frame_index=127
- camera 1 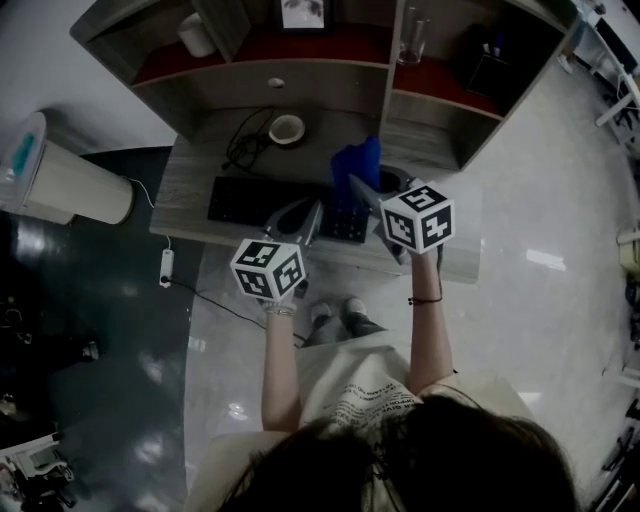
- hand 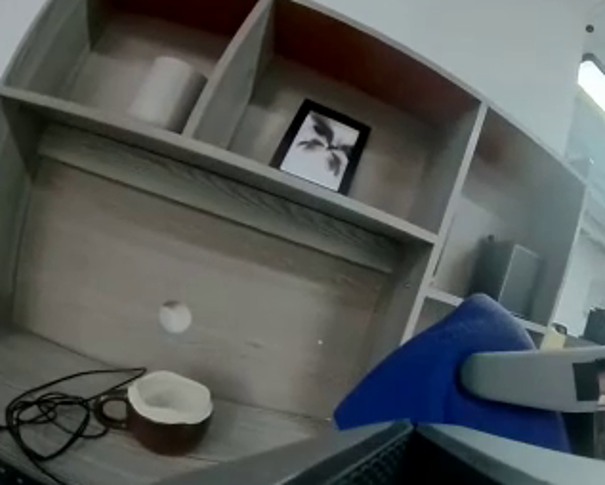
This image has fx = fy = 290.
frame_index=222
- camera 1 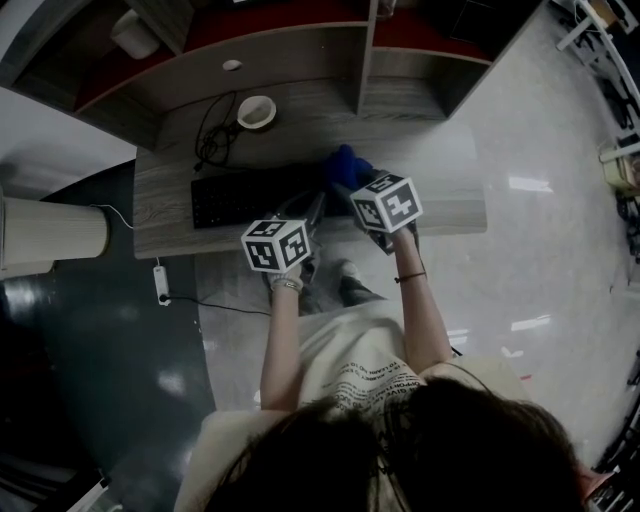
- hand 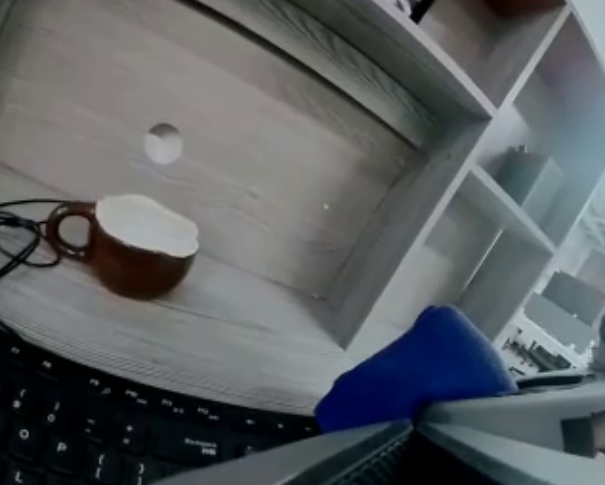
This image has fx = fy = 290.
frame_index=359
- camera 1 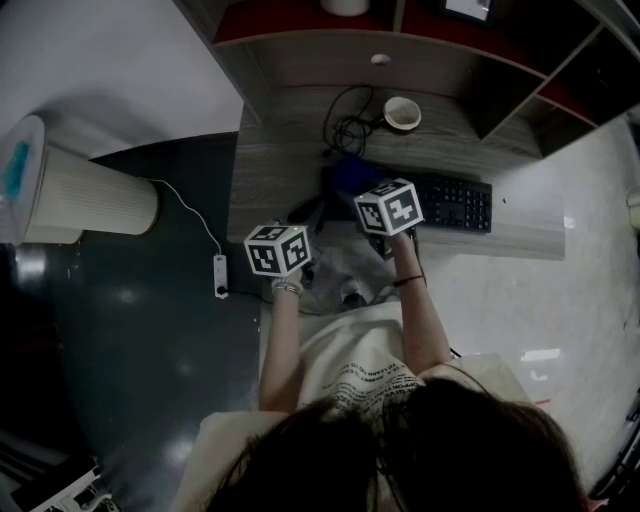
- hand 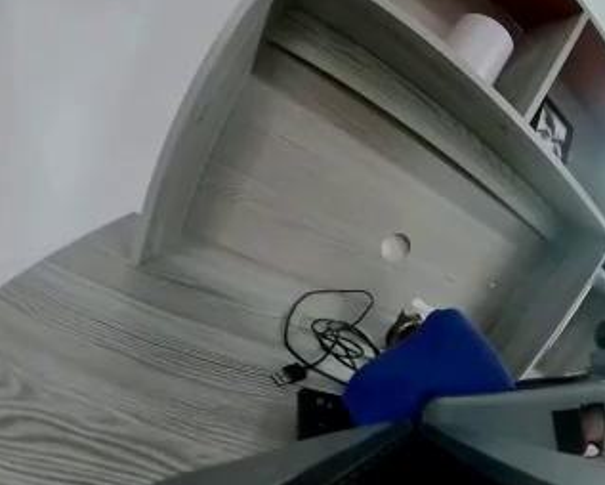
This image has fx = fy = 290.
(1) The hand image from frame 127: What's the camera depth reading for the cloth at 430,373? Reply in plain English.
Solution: The depth at the cloth at 430,373 is 13.8cm.
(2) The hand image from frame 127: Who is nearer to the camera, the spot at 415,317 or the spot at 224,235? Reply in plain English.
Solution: Weighing the spot at 415,317 against the spot at 224,235 for camera distance, the nearer is the spot at 415,317.
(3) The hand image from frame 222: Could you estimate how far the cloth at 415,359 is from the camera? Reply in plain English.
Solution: The cloth at 415,359 is at a depth of 12.8cm.
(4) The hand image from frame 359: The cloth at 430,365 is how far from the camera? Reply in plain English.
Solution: Along the camera's viewing axis, the cloth at 430,365 is 13.2cm out.
